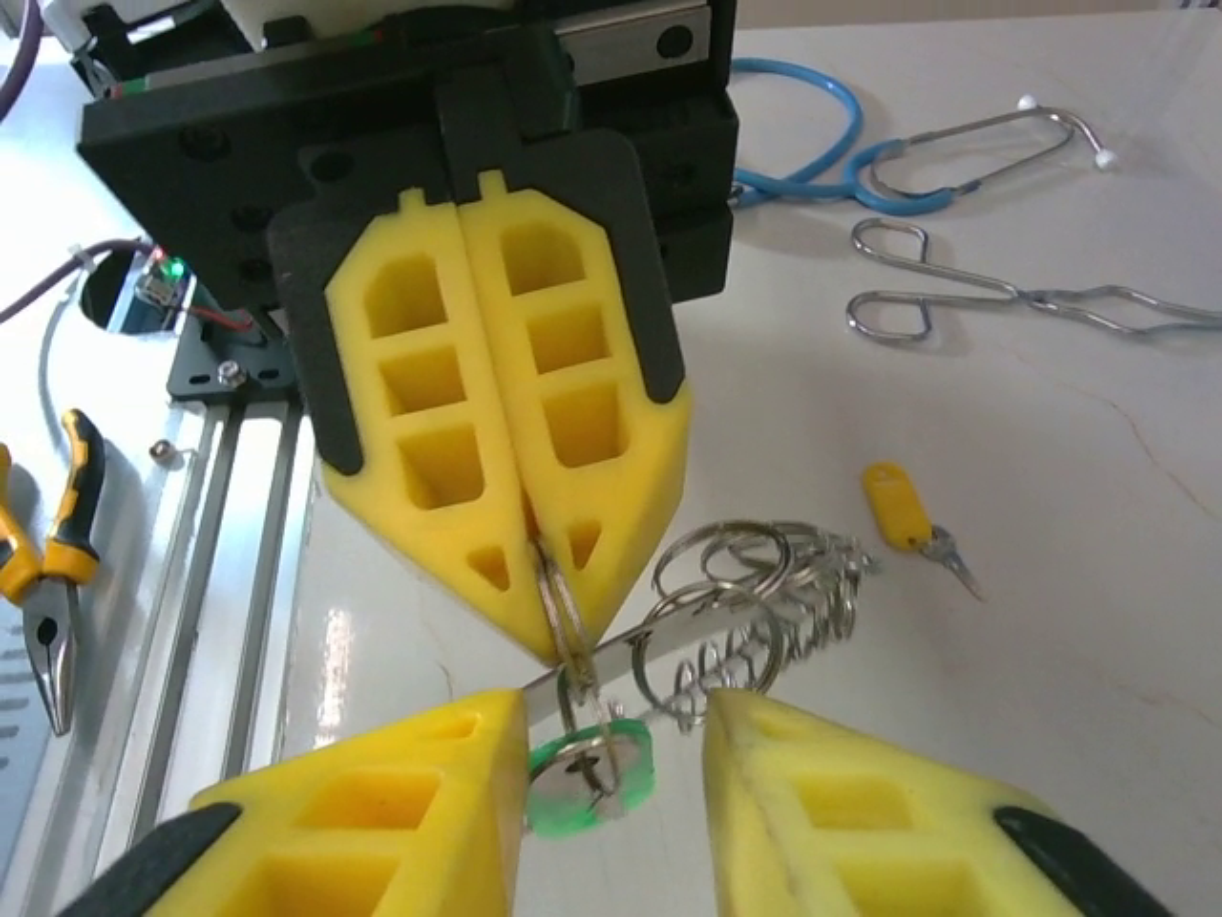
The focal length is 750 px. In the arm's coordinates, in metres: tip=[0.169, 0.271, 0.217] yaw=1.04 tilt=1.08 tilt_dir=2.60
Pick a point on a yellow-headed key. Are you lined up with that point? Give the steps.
Yellow-headed key: pixel (898, 507)
Spot straight below the gripper: (599, 888)
Gap right in the image ≈ 0.135 m
Gap up in the image ≈ 0.153 m
Image right, in the arm's axes = (cos(yaw), sin(yaw)) = (cos(1.04), sin(1.04)) = (0.506, 0.862)
Image up, in the arm's axes = (-sin(yaw), cos(yaw)) = (-0.862, 0.506)
Move = gap right × image right + gap up × image up = 0.135 × (0.506, 0.862) + 0.153 × (-0.862, 0.506) = (-0.064, 0.194) m
Target = tip + move = (0.169, 0.271) + (-0.064, 0.194) = (0.105, 0.465) m
Length of the move = √((-0.064)² + 0.194²) = 0.204 m
Lined up (within 0.02 m)? 0.204 ≥ 0.02, so no
